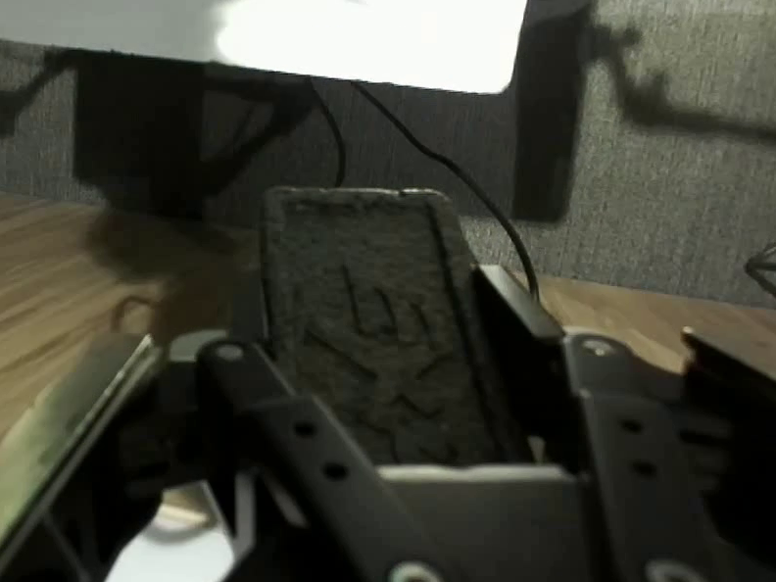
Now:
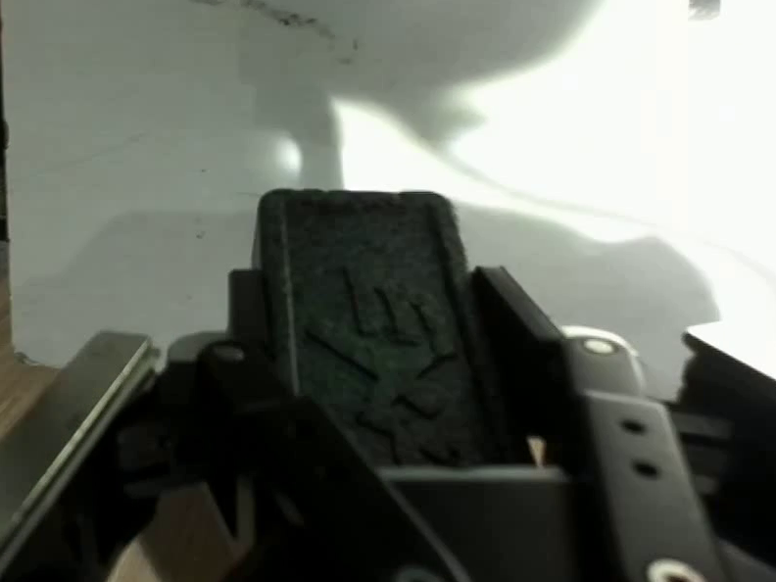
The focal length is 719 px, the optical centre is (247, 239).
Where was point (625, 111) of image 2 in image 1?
out of view
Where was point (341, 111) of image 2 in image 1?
out of view
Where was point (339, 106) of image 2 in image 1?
out of view
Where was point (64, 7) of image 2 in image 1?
out of view
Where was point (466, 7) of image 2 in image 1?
out of view
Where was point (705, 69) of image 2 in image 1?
out of view
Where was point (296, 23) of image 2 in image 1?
out of view
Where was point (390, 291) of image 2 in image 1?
moved
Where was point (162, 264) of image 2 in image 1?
out of view
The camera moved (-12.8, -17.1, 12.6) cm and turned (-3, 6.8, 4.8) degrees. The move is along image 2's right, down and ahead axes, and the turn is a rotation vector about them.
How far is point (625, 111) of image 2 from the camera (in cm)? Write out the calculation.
Same point in image 1: out of view, so can't triangulate
Depth by eye ≈ 21.9 cm
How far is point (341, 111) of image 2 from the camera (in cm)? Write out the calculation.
Same point in image 1: out of view, so can't triangulate
Depth by eye ≈ 23.2 cm
